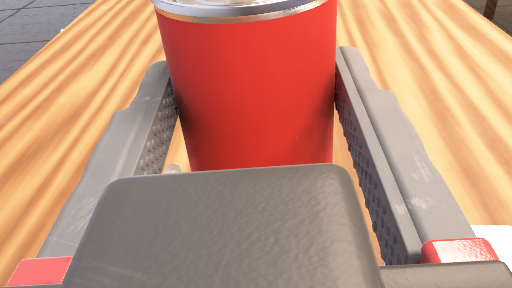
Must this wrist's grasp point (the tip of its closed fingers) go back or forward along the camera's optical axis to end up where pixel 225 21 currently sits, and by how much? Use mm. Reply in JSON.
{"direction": "back", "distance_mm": 53}

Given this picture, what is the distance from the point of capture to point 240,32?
0.377 ft

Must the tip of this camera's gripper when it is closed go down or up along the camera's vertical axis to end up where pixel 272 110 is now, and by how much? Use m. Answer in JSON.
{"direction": "down", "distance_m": 0.018}

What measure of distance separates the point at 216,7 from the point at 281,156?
2.14 inches

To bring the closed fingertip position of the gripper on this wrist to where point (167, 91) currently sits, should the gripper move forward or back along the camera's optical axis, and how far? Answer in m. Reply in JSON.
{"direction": "back", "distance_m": 0.021}

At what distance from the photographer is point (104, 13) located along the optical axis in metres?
1.156

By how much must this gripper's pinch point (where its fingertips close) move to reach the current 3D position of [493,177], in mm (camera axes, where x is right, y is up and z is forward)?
(277, -67, 315)

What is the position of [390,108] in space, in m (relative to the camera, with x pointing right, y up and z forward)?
(0.039, 0.010, 0.120)

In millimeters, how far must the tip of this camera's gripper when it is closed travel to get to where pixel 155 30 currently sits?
905

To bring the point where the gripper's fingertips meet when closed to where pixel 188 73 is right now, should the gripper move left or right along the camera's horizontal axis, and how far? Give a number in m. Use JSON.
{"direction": "left", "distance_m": 0.020}

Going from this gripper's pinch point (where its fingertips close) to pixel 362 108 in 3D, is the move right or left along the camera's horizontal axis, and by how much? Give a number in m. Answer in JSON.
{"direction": "right", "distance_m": 0.032}

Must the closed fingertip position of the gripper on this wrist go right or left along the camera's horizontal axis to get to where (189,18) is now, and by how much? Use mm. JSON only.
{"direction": "left", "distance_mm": 18}

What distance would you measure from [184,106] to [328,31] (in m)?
0.054

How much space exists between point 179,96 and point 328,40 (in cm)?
5.3

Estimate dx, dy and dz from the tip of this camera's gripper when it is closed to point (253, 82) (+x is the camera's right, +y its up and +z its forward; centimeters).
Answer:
(0.0, -1.0, -4.2)

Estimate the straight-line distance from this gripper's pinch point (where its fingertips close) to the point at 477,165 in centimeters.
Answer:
43.3

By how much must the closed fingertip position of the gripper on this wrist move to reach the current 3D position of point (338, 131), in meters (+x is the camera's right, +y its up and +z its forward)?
(0.117, -0.011, 0.419)

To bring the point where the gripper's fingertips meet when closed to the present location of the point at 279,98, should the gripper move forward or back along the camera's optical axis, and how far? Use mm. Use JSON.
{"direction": "back", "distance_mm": 38}

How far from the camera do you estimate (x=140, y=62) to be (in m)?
0.848

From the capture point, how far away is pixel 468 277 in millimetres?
61
